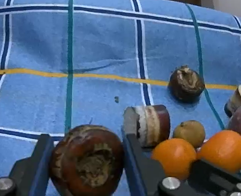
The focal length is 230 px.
the counter near (56, 37) camera distance (cm) ... 23.6
the surface at (93, 12) depth value (cm) ... 24.4
measured depth of the surface at (26, 120) (cm) ... 18.5
